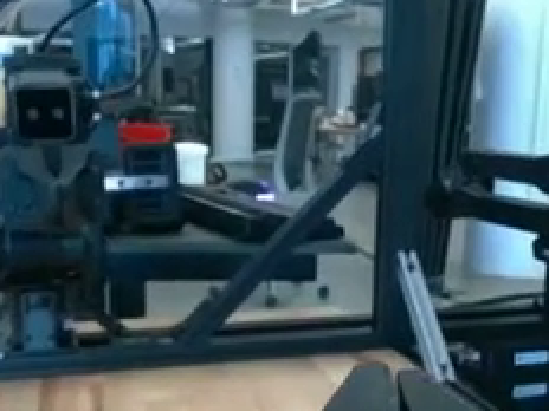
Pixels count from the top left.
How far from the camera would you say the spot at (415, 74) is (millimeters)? 769
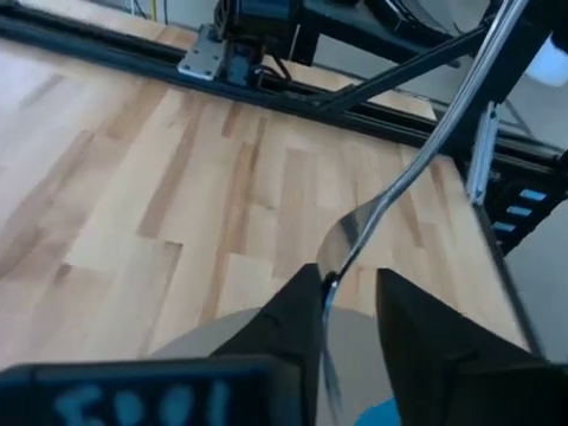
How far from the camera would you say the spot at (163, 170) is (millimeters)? 436
